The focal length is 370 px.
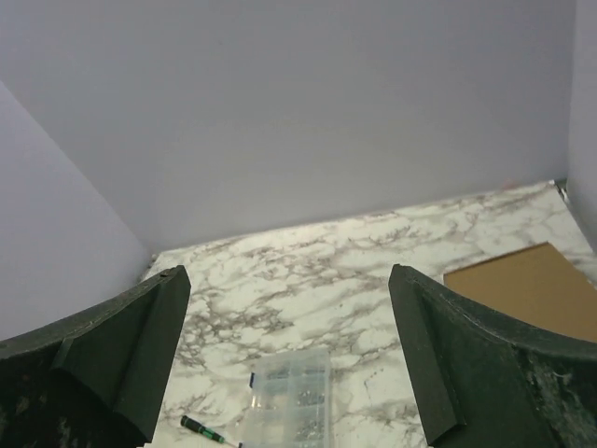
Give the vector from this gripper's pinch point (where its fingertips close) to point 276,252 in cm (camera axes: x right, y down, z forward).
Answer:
(-6.0, 4.9, 81.9)

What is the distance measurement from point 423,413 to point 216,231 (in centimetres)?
104.7

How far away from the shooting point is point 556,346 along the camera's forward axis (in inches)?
2.50

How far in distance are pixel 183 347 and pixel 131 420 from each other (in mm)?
785

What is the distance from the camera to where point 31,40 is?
0.812m

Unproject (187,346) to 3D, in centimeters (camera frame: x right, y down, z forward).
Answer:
(-25.7, 27.0, 81.9)

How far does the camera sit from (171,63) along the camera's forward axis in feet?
2.590

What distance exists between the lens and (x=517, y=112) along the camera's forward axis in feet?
2.408

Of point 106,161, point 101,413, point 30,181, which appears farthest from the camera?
point 106,161

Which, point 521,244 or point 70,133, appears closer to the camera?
point 521,244

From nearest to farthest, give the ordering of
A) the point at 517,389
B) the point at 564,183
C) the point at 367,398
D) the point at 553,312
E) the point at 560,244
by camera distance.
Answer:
the point at 517,389
the point at 553,312
the point at 367,398
the point at 560,244
the point at 564,183

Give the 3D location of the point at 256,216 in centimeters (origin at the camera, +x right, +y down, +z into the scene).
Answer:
(-12.6, -3.0, 104.3)

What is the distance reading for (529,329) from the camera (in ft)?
0.265

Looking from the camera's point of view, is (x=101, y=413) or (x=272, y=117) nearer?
(x=101, y=413)

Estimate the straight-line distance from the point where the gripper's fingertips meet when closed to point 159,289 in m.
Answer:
0.050

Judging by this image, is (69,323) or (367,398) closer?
(69,323)

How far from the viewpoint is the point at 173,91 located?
832mm

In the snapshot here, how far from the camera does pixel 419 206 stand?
901 mm

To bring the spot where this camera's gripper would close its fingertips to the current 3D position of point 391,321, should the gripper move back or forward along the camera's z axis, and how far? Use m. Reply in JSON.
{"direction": "forward", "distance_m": 0.528}

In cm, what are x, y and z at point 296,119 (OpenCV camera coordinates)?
(-1.2, -24.4, 82.8)

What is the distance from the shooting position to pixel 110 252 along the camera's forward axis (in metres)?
1.087

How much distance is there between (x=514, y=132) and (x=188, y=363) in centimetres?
84.5

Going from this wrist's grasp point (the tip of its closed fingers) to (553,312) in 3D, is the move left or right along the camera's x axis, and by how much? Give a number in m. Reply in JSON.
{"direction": "right", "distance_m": 0.365}

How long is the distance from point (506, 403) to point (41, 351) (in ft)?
0.282

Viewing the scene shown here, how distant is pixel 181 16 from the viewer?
722 millimetres

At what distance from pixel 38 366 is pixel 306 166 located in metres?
0.861

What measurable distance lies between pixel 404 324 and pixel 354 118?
732 millimetres
